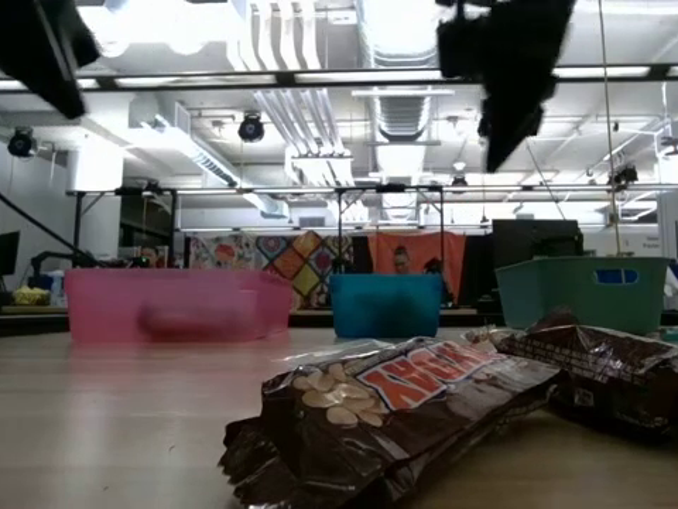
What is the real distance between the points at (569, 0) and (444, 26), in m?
0.114
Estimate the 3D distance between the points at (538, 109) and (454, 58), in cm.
10.7
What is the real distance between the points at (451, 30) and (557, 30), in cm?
10.6
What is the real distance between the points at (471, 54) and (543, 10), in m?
0.103
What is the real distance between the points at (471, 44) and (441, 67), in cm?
4.2
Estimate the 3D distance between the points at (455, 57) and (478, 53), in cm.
2.2
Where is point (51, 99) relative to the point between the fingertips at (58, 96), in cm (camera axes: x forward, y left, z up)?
0.8, 0.9, 0.1
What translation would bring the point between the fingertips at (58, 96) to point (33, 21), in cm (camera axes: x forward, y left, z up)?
-1.7, 0.0, 3.0
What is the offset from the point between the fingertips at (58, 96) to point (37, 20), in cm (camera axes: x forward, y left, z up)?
-1.7, -0.1, 3.1
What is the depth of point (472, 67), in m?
0.458
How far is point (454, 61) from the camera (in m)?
0.449
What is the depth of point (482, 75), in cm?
40.2
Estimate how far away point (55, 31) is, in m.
0.258
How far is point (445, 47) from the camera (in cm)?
42.8
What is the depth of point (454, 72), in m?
0.470
